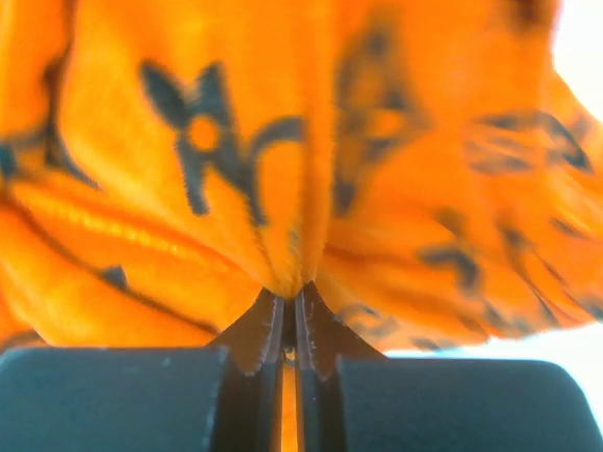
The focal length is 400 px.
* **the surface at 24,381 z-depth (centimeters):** 3.2
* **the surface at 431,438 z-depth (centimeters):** 3.0
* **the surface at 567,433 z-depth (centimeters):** 3.0
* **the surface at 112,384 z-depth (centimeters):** 3.2
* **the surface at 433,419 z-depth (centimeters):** 3.1
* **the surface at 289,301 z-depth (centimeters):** 12.4
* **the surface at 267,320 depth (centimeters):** 9.9
